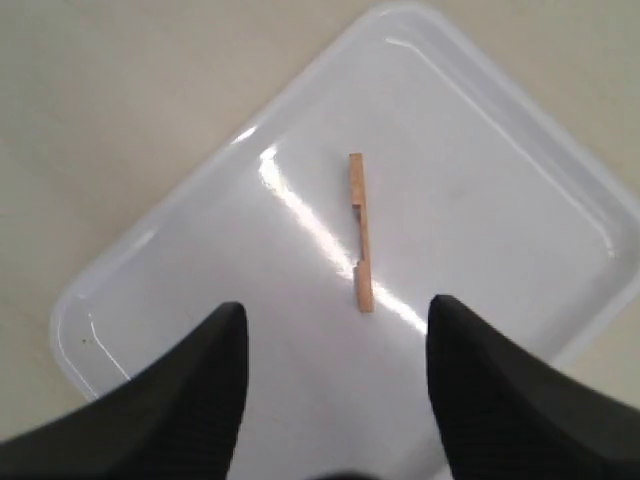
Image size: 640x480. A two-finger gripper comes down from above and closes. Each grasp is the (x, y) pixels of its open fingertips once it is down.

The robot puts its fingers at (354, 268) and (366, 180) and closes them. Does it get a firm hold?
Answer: No

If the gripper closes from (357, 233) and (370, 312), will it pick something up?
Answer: No

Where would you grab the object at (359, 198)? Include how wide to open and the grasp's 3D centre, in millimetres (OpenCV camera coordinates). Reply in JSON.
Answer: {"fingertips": [[339, 236], [388, 231]], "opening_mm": 26, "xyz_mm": [23, 8, 256]}

